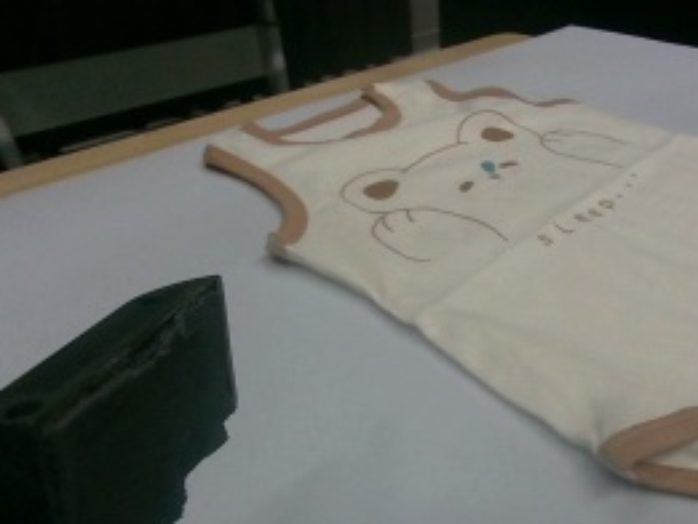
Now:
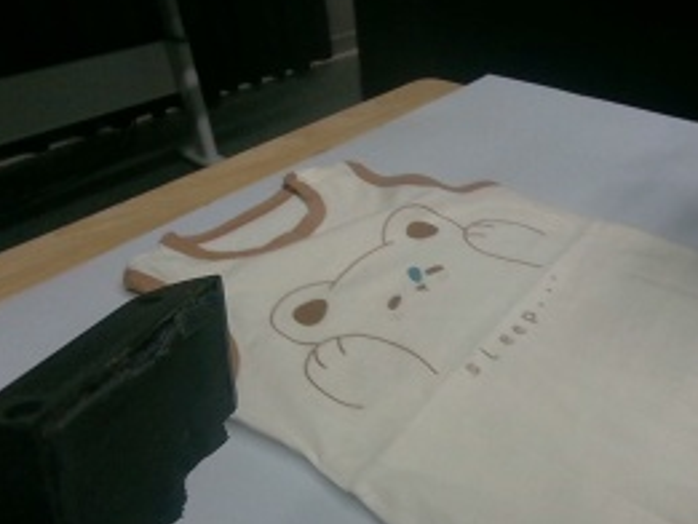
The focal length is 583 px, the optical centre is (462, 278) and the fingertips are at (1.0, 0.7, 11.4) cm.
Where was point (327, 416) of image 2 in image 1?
[392, 264]
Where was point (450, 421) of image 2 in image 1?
[519, 278]
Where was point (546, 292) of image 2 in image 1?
[626, 186]
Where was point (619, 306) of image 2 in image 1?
out of view
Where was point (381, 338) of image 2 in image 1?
[451, 212]
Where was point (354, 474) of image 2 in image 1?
[416, 310]
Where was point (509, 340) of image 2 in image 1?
[584, 220]
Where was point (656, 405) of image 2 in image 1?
out of view
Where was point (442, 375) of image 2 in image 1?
[512, 242]
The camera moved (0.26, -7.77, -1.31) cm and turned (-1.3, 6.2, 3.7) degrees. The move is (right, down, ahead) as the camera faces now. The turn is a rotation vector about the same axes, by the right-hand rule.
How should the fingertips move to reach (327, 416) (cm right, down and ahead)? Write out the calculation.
Same point in image 1: (392, 264)
Lens distortion: small
Without the rotation = (392, 264) rotated by (1.3, -6.2, -3.7) degrees = (326, 257)
Parallax in y = 257 - 416 = -159 px
Pixels from centre = 257 - 278 = -21 px
Depth = (focal length × move down - pixels from centre × move ahead) / parallax = (583 × (-7.77) - (-21) × (-1.31)) / (-159) = (-4529.91 - 27.51) / (-159) = -4557.42 / (-159) = 28.7 cm
Right of the camera = (x - centre x) × depth / focal length = (327 - 462) × 28.7 / 583 = -6.6 cm
Down from the camera = (y - centre y) × depth / focal length = (416 - 278) × 28.7 / 583 = 6.8 cm
From the fingertips = (right, down, depth) - fingertips = (-6.6, 6.8, 28.7) - (1.0, 0.7, 11.4) = (-7.6, 6.1, 17.3) cm
If I closed now, would that point be between the fingertips? no
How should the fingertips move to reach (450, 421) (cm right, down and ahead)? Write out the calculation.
Same point in image 1: (519, 278)
Lens distortion: small
Without the rotation = (519, 278) rotated by (1.3, -6.2, -3.7) degrees = (455, 263)
Parallax in y = 263 - 421 = -158 px
Pixels from centre = 263 - 278 = -15 px
Depth = (focal length × move down - pixels from centre × move ahead) / parallax = (583 × (-7.77) - (-15) × (-1.31)) / (-158) = (-4529.91 - 19.65) / (-158) = -4549.56 / (-158) = 28.8 cm
Right of the camera = (x - centre x) × depth / focal length = (450 - 462) × 28.8 / 583 = -0.6 cm
Down from the camera = (y - centre y) × depth / focal length = (421 - 278) × 28.8 / 583 = 7.1 cm
From the fingertips = (right, down, depth) - fingertips = (-0.6, 7.1, 28.8) - (1.0, 0.7, 11.4) = (-1.6, 6.4, 17.4) cm
If I closed now, would that point be between the fingertips? no
